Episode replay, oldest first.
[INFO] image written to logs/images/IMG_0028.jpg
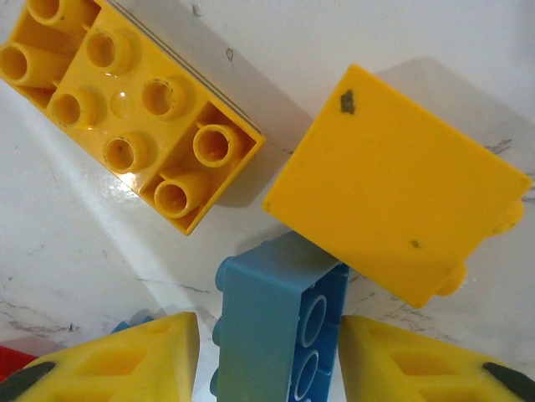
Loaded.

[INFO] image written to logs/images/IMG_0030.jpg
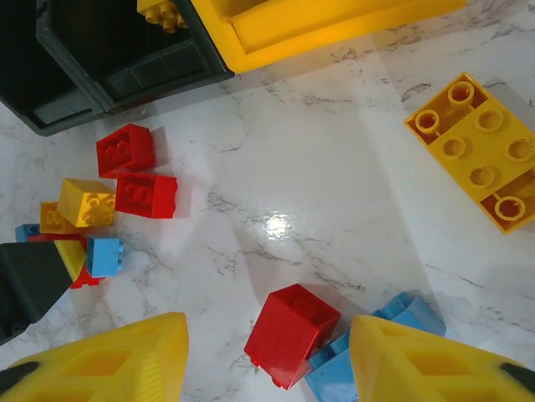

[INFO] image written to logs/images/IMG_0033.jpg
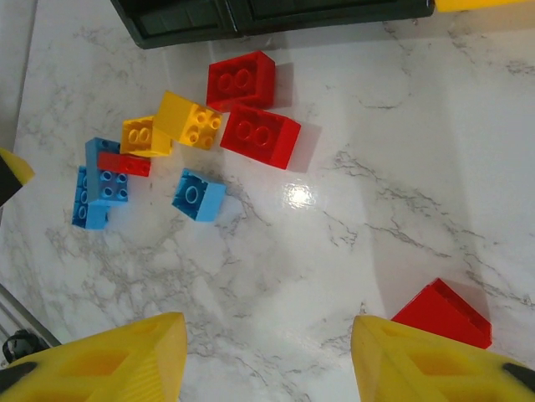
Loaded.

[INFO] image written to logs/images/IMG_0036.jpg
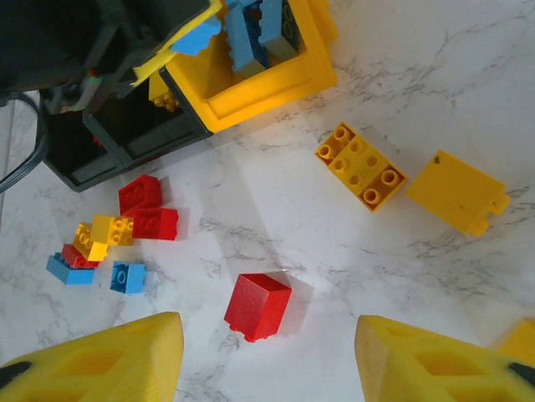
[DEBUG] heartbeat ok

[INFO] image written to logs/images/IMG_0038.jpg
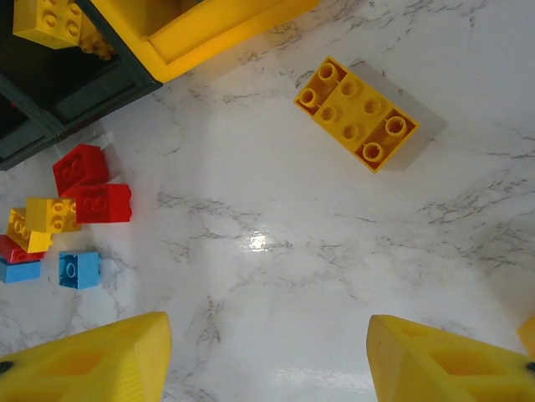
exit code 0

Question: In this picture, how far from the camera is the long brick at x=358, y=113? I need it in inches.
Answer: 6.7

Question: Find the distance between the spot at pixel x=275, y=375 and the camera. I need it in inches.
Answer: 8.5

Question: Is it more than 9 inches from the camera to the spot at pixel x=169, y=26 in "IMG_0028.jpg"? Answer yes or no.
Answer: no

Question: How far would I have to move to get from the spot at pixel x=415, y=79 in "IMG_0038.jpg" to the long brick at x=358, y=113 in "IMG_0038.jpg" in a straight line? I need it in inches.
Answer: 1.5

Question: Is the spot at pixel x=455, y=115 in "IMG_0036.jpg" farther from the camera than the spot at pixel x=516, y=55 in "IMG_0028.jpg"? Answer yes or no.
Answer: yes

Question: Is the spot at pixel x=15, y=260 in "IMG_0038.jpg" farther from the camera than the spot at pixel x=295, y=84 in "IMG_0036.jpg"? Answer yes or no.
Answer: yes

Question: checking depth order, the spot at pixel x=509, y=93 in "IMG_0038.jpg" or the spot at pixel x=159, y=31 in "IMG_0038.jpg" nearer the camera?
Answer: spot at pixel x=509, y=93 in "IMG_0038.jpg"

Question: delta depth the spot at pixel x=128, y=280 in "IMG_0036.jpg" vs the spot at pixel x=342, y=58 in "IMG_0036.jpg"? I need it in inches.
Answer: 3.1

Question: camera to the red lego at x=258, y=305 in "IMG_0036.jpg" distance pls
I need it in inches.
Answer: 9.3

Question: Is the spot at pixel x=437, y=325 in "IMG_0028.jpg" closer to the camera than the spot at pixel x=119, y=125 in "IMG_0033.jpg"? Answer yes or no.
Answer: yes

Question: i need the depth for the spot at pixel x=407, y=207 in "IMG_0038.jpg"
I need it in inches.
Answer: 7.0

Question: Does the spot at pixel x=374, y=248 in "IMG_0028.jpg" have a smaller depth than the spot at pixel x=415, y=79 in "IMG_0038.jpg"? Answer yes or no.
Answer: yes

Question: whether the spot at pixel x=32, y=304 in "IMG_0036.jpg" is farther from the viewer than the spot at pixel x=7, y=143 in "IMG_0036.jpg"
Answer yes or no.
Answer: no

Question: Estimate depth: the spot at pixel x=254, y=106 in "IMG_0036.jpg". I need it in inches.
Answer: 10.5

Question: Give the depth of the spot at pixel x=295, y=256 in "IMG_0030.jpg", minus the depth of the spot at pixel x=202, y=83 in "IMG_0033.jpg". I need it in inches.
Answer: -3.3

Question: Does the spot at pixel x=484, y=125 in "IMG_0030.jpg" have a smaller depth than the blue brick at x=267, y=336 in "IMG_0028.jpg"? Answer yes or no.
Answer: no

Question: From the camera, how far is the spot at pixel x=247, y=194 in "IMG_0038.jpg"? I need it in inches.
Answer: 8.9

